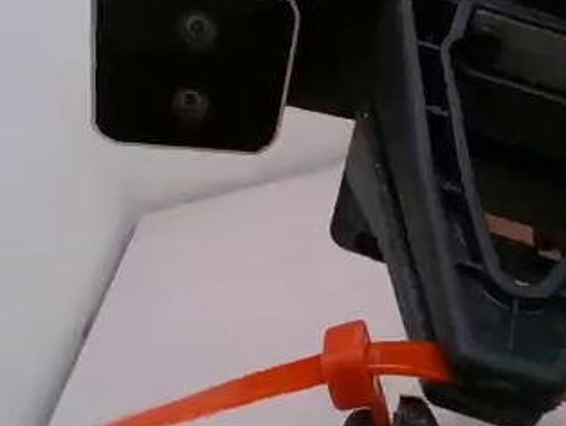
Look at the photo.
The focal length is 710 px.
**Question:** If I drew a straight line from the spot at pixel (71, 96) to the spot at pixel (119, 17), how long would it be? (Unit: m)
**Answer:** 0.768 metres

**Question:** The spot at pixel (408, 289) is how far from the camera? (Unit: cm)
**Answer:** 10.1 centimetres

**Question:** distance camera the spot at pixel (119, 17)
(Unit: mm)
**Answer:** 147 millimetres

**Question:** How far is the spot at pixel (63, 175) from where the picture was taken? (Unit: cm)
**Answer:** 81.2 centimetres

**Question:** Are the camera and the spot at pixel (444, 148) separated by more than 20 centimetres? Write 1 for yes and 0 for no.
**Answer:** 0

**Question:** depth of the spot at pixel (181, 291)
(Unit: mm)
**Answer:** 762 millimetres

